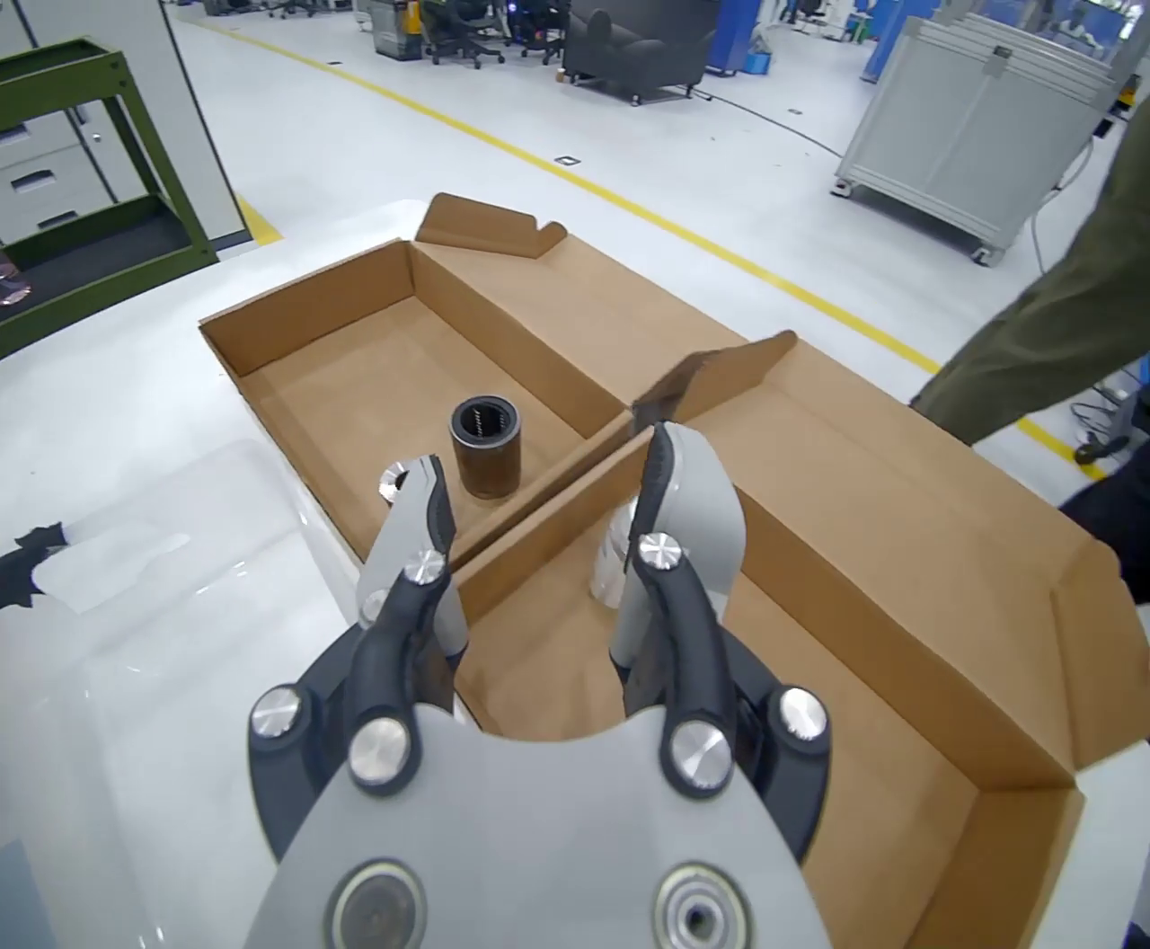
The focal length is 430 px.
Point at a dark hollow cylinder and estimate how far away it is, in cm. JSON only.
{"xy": [485, 446], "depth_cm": 30.0}
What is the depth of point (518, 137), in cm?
243.8
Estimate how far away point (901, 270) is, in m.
1.909
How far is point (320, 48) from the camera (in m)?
3.383
